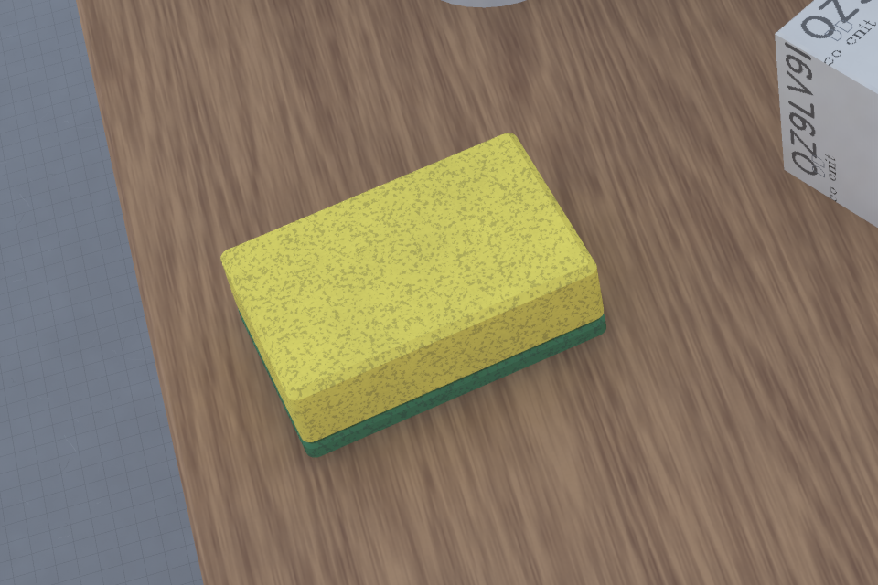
> How far away from the viewer does point <811, 28> sit? A rough figure will do. Tell me briefly.
Looking through the camera, point <811, 28> is about 0.66 meters away.
> How far away from the viewer does the sponge seen at <414, 293> sit? A rough figure will do. Tell me briefly.
Looking through the camera, the sponge seen at <414, 293> is about 0.66 meters away.
> How far away from the viewer does point <851, 153> sit? A rough figure will do. Tell me briefly.
Looking through the camera, point <851, 153> is about 0.67 meters away.
> How far away from the viewer does point <588, 481> sit? A rough figure will do. Tell me briefly.
Looking through the camera, point <588, 481> is about 0.65 meters away.
> How far away from the viewer does point <190, 155> sit? A rough figure will do. Tell me briefly.
Looking through the camera, point <190, 155> is about 0.74 meters away.
> How far away from the viewer does point <344, 410> sit? A rough figure will do. Tell me briefly.
Looking through the camera, point <344, 410> is about 0.65 meters away.
> Where along the depth axis is point <444, 212>, counting from the camera? A rough figure will do. Tell me briefly.
In camera coordinates, point <444, 212> has a depth of 0.67 meters.
